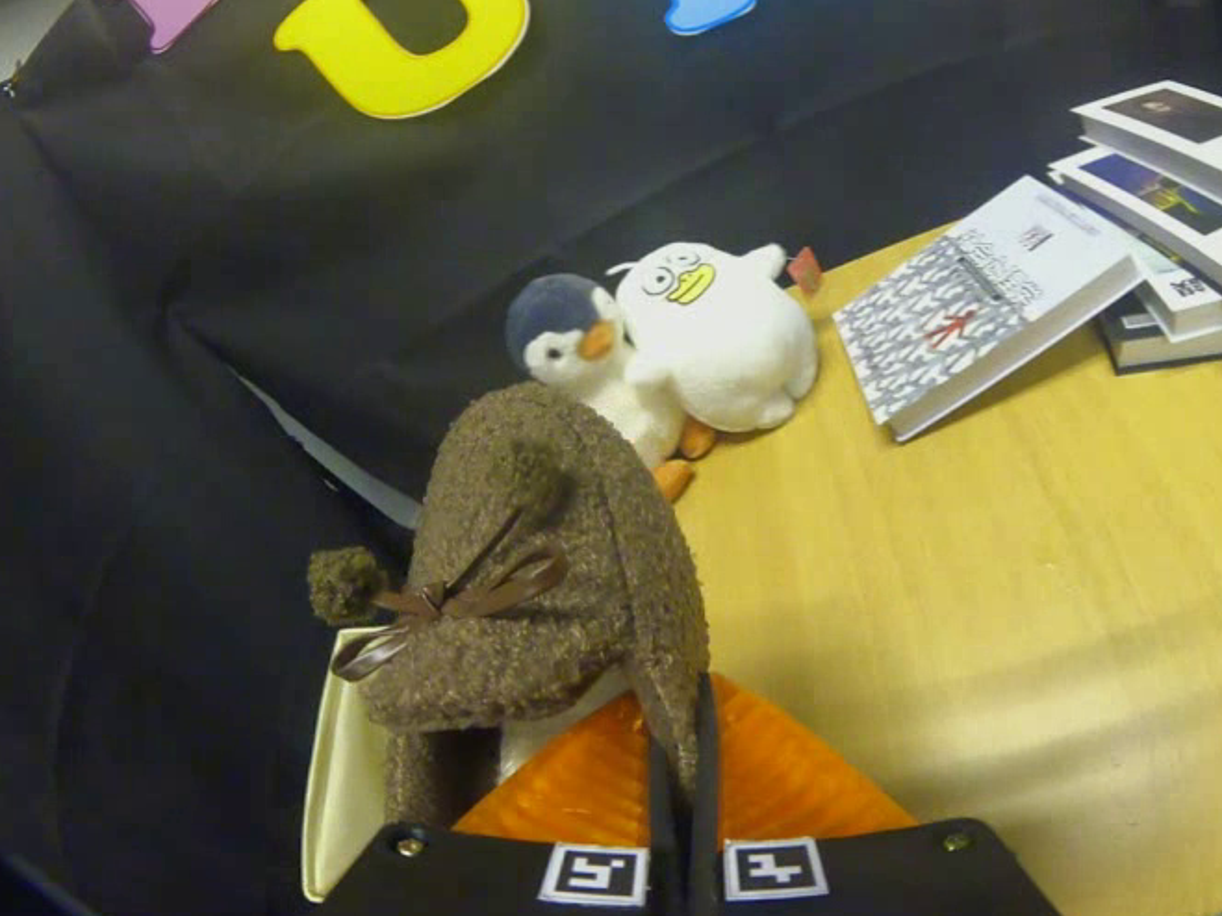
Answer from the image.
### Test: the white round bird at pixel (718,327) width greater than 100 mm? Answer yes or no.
yes

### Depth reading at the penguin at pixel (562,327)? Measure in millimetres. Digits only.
479

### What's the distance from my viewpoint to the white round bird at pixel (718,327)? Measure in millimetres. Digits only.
502

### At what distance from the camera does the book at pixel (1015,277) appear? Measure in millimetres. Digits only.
412

